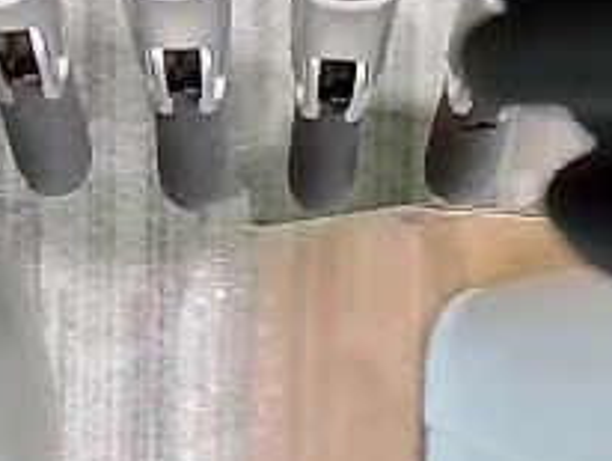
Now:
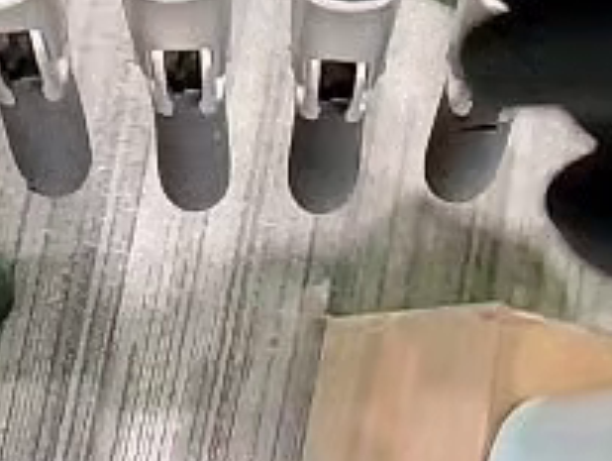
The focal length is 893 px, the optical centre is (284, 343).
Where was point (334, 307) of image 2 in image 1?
[256, 218]
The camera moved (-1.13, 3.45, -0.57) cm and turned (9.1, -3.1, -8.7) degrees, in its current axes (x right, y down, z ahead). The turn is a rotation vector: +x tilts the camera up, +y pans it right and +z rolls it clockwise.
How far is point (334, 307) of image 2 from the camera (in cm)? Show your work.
Same point in image 1: (256, 218)
Lens distortion: small
Corrected for the turn = (256, 218) rotated by (-9.1, 3.1, 8.7) degrees = (313, 361)
Disparity in y = 361 − 307 = 54 px
Pixels from centre = 361 − 343 = 18 px
Depth = (focal length × move down − pixels from centre × move ahead) / disparity = (893 × 3.45 − 18 × (-0.57)) / 54 = (3080.85 − (-10.26)) / 54 = 3091.11 / 54 = 57.2 cm
